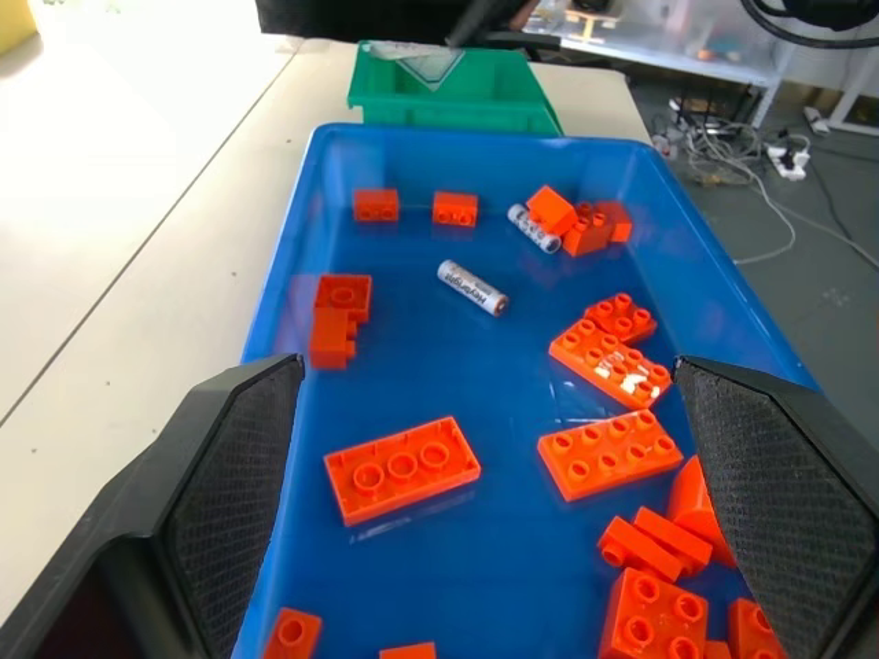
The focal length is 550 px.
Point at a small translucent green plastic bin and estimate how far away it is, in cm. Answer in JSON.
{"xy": [501, 89], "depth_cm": 47.9}
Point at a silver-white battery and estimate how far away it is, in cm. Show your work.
Pixel: (459, 278)
Edges: (439, 265), (503, 308)
Size in pixels = sqrt((503 - 439)^2 + (308 - 265)^2) = 77 px
Actual size ≈ 4.7 cm
Distance = focal length * actual size / size in pixels = 550 * 4.7 / 77 = 33.6 cm
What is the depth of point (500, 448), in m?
0.25
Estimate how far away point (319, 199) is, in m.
0.32
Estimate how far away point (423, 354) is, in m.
0.29
